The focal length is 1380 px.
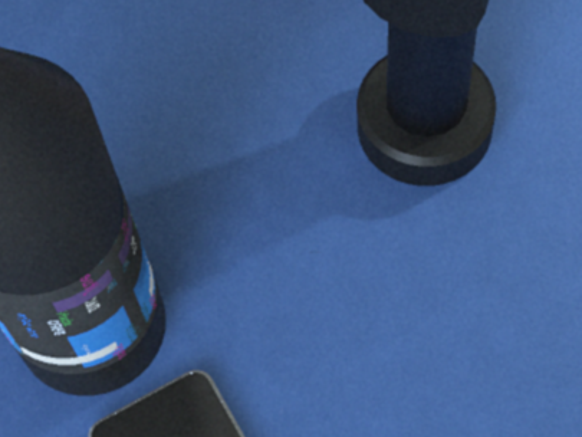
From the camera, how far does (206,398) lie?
795 millimetres

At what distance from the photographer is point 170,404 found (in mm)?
794

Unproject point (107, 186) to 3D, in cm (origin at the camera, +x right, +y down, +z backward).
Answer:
(-8.5, -1.5, -64.5)

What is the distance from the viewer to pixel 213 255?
0.842 meters

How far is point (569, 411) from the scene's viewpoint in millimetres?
788

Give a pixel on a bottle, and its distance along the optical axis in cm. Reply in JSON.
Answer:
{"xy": [29, 204], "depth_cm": 59.6}

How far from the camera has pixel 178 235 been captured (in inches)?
33.43

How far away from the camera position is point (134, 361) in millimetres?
790

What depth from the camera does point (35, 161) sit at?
588mm

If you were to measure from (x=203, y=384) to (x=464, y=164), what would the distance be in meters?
0.206

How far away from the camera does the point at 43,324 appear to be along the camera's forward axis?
70.3 centimetres

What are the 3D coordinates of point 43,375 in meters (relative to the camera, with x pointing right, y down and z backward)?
(-0.140, 0.089, -0.791)
